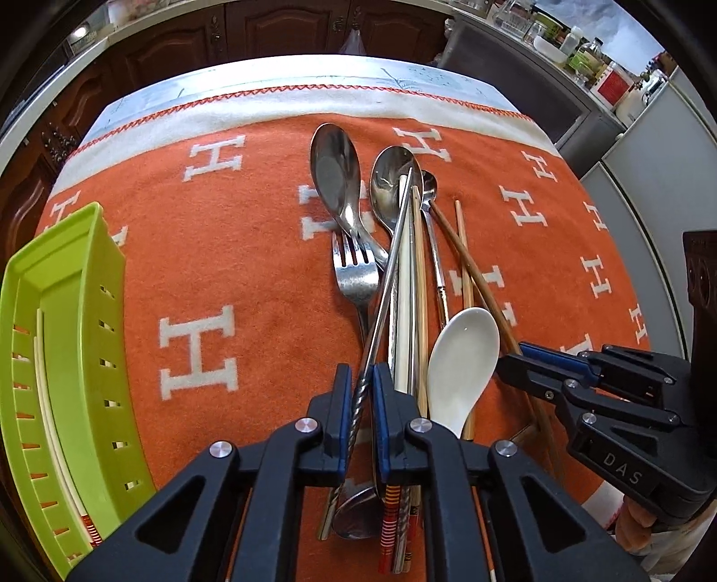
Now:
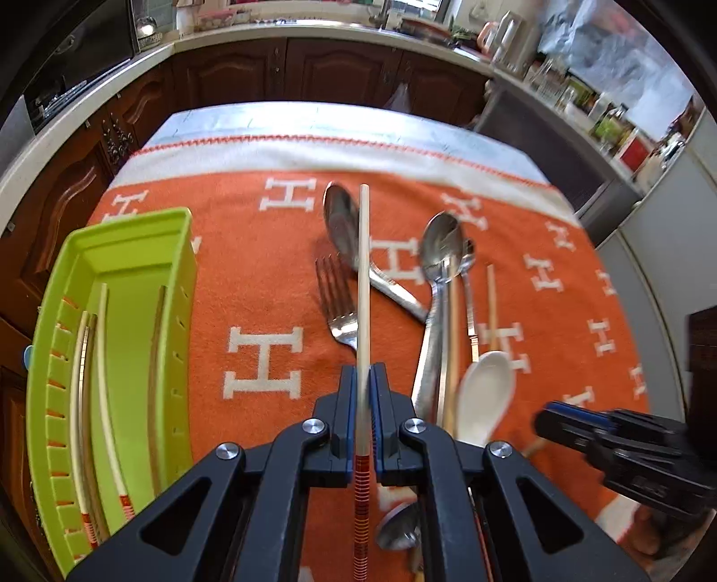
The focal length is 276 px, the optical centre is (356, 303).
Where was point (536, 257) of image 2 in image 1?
[512, 189]
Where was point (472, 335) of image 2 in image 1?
[440, 284]
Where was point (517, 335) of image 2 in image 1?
[497, 280]
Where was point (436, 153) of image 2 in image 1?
[386, 88]
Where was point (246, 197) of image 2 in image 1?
[171, 171]
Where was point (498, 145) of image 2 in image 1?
[461, 78]
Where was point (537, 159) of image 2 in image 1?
[505, 90]
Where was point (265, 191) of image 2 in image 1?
[189, 159]
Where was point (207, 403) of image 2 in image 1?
[149, 407]
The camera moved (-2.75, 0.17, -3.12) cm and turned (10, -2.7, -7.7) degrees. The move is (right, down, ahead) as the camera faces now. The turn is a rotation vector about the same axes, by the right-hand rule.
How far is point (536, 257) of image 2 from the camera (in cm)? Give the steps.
Same point in image 1: (512, 189)
Lens distortion: too large to triangulate
Estimated depth ≈ 25.4 cm
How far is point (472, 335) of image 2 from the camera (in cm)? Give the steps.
Same point in image 1: (440, 284)
Lens distortion: too large to triangulate
Estimated depth ≈ 18.7 cm
